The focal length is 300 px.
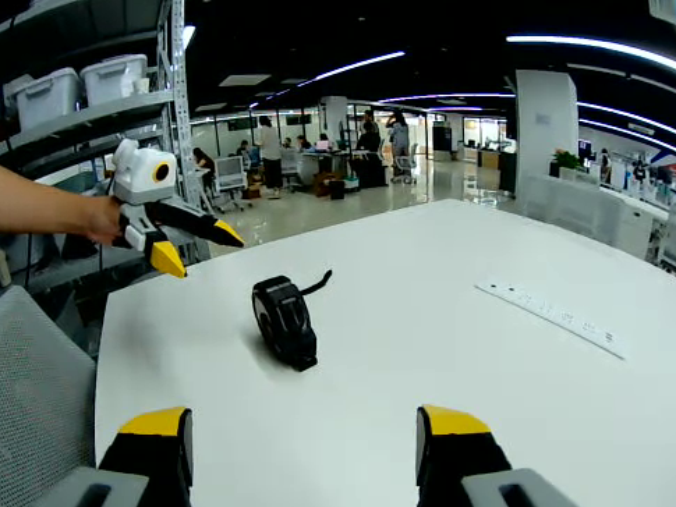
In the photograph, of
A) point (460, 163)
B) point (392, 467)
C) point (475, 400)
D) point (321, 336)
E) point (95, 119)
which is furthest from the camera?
point (460, 163)

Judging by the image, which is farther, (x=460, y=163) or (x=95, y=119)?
(x=460, y=163)

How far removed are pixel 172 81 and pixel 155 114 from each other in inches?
14.59

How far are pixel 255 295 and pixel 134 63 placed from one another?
118.7 centimetres

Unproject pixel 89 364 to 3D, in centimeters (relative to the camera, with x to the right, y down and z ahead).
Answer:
(-34.1, 15.1, 27.9)

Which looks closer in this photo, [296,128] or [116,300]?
[116,300]

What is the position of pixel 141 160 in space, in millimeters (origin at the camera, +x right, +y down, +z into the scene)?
(-232, -117, 285)

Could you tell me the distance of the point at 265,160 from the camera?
4946 millimetres

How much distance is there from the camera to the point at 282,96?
5358 millimetres

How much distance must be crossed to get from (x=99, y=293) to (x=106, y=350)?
1689mm

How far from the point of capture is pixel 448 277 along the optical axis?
50.8 centimetres

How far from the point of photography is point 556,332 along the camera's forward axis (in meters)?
0.333

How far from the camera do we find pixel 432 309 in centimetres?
41.5

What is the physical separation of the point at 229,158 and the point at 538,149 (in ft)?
16.479

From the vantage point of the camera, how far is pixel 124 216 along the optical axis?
0.948 feet

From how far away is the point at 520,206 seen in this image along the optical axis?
95.4cm

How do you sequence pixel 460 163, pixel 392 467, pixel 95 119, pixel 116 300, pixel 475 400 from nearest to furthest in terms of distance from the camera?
pixel 392 467 < pixel 475 400 < pixel 116 300 < pixel 95 119 < pixel 460 163

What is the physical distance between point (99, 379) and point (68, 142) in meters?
1.266

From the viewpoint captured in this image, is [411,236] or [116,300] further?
[411,236]

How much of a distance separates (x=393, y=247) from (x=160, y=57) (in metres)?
1.564

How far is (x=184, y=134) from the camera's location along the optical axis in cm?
87.3

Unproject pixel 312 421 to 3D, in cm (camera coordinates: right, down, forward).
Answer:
(-2.1, 15.8, 24.5)

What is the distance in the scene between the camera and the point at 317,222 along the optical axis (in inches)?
132.83
